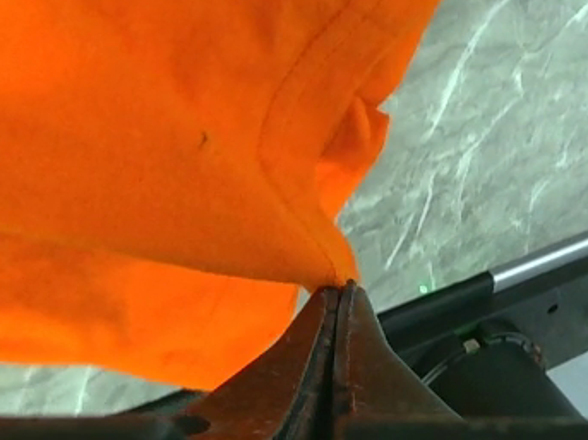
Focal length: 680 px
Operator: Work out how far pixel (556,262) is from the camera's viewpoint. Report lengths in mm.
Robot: ~292 mm
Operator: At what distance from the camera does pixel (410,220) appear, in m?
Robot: ~0.235 m
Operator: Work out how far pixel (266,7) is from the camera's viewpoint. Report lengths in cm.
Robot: ~16.5 cm
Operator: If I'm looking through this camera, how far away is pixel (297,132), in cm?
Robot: ~18.2 cm
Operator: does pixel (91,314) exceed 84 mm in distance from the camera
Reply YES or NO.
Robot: YES
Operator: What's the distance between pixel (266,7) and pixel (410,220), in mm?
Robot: ~99 mm
